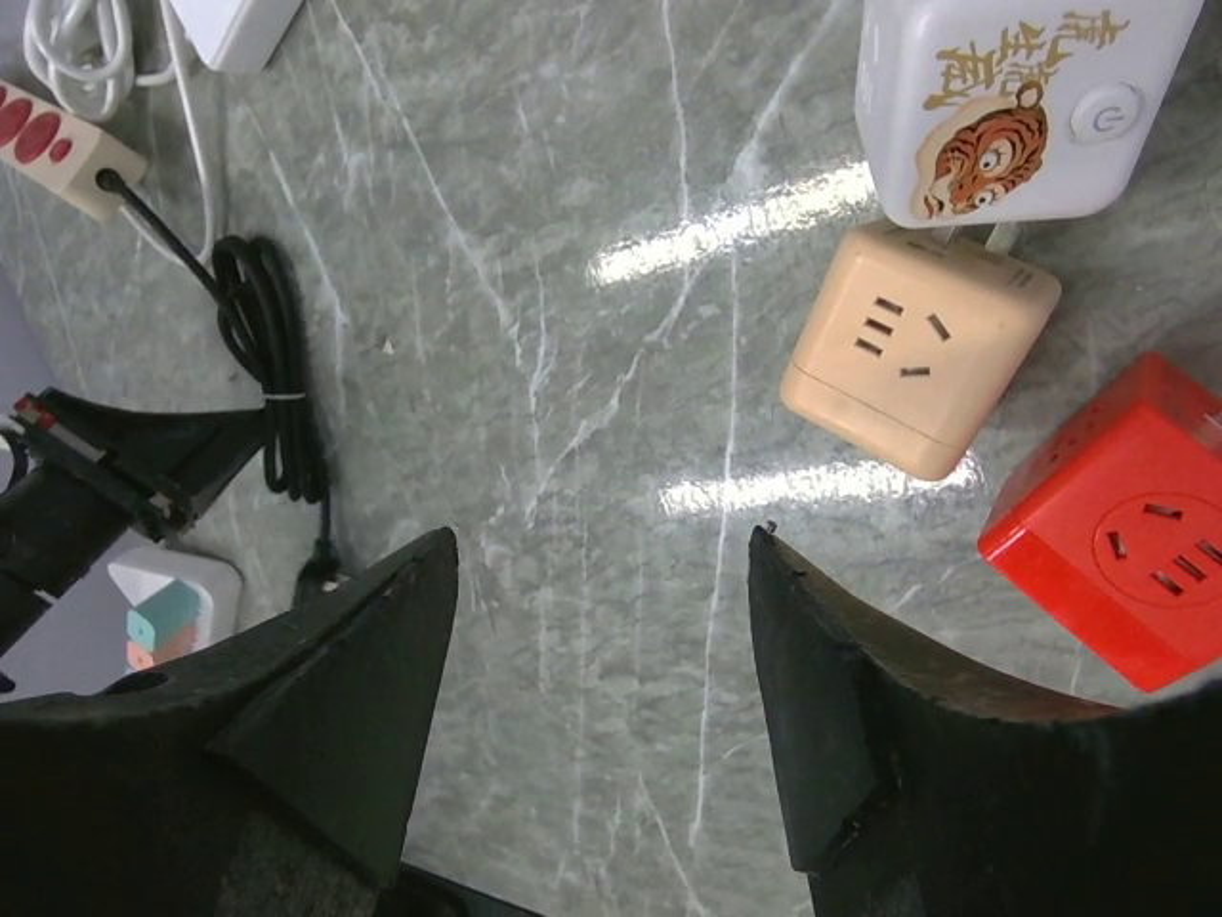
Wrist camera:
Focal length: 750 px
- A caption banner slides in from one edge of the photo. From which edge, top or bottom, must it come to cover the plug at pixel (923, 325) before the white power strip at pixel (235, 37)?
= bottom
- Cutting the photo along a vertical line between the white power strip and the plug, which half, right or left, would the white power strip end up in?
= left
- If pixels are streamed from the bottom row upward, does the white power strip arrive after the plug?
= yes
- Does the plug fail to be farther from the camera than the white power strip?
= yes
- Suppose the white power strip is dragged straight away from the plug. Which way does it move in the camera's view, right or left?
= left
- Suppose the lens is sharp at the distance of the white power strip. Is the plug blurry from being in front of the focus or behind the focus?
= in front of the focus
